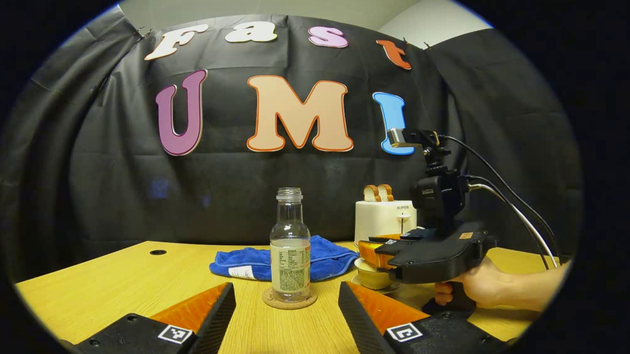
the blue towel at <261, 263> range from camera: 39 centimetres
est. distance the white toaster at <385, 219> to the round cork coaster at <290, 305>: 31 centimetres
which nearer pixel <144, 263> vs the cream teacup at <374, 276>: the cream teacup at <374, 276>
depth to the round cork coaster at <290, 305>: 25 centimetres
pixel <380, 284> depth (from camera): 28 centimetres
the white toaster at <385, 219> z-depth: 45 centimetres
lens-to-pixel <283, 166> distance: 61 centimetres
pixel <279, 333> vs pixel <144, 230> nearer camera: pixel <279, 333>
